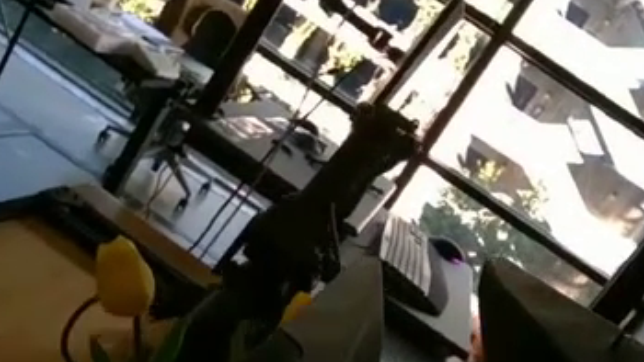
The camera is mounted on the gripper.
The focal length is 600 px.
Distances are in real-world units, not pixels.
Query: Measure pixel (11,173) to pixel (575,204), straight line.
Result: 2.961 meters
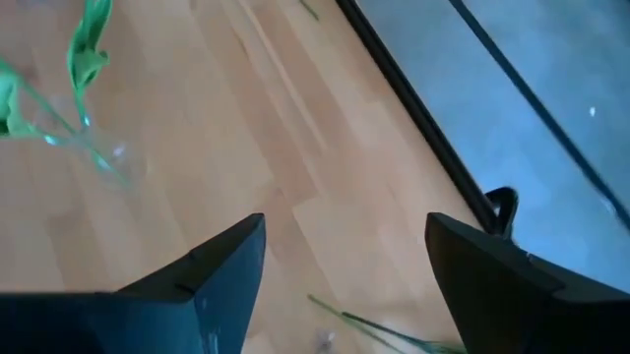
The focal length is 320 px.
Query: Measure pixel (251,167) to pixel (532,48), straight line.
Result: 1.929 meters
